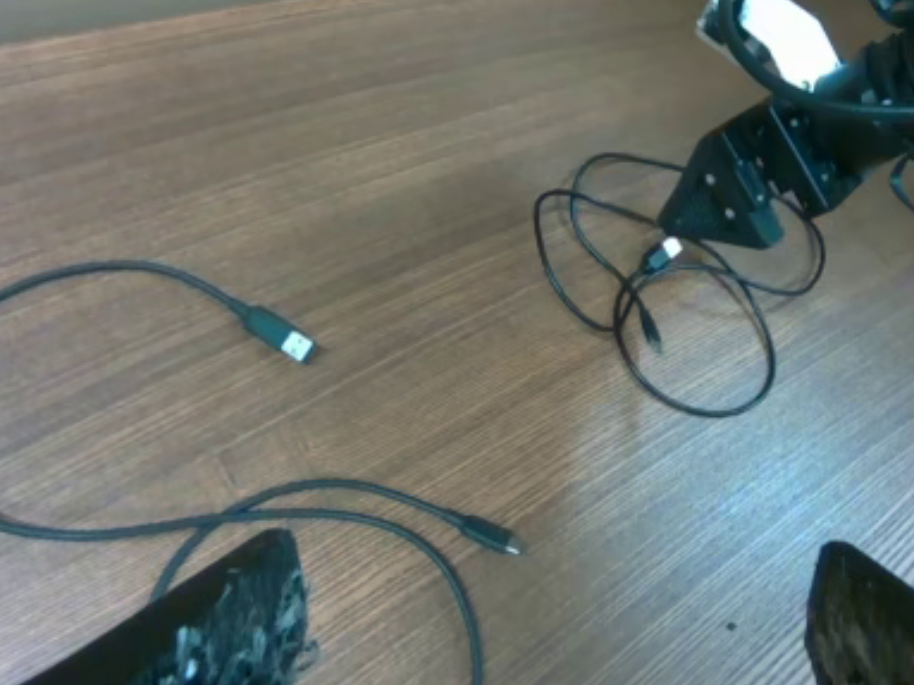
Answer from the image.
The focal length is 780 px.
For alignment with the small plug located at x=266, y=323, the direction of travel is left.
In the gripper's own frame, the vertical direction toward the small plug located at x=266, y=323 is down.
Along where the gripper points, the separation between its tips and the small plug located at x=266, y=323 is 10.9 in.
